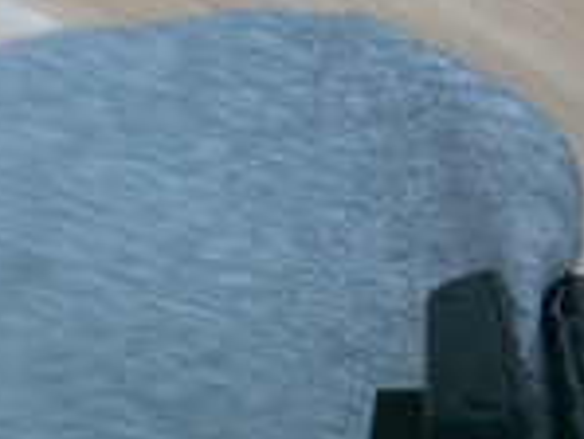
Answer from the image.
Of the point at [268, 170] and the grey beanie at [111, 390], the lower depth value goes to the grey beanie at [111, 390].
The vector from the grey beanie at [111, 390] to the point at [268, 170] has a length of 0.044 meters.
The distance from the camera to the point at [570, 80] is 0.144 meters.
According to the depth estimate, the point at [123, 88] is 0.156 meters from the camera.
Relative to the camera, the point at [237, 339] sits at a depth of 0.124 meters.
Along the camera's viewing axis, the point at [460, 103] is 0.127 meters out.
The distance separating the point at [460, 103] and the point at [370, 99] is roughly 0.018 meters.
